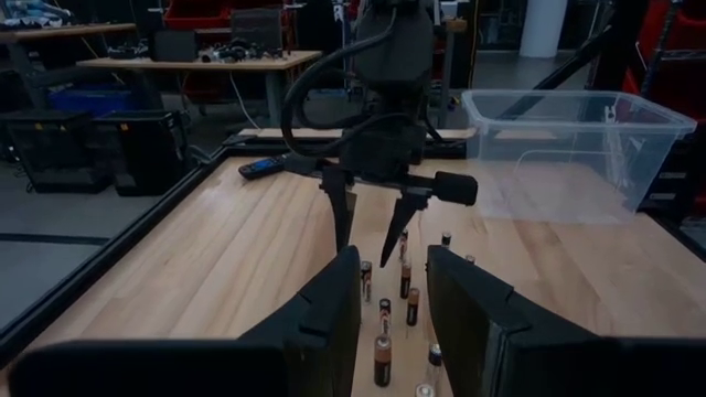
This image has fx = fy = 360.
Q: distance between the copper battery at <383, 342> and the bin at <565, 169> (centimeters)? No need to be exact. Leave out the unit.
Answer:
35
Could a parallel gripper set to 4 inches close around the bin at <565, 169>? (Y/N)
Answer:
N
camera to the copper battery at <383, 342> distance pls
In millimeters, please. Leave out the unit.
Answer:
282
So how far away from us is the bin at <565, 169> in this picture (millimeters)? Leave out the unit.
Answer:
469
